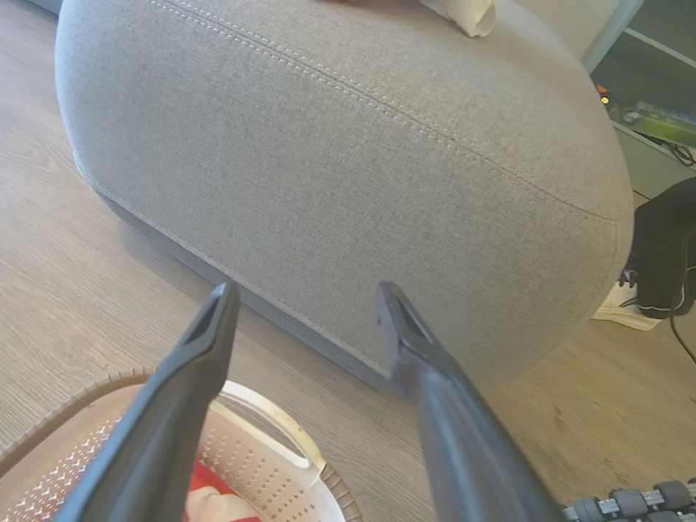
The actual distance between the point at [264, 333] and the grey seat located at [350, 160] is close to 31.2 cm.
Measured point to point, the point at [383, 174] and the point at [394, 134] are 2.9 cm apart.
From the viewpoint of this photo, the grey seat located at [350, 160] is 26.6 cm away.
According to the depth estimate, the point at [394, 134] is 25.5 cm from the camera.
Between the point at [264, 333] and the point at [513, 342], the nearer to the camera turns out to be the point at [513, 342].
